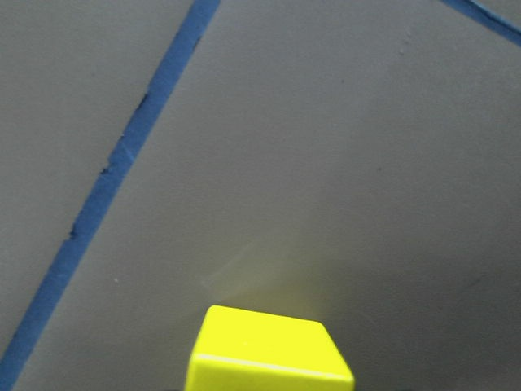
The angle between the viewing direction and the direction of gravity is 3°.
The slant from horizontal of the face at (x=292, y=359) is 89°.
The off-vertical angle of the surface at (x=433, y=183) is 90°.
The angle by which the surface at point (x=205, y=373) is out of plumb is 85°.
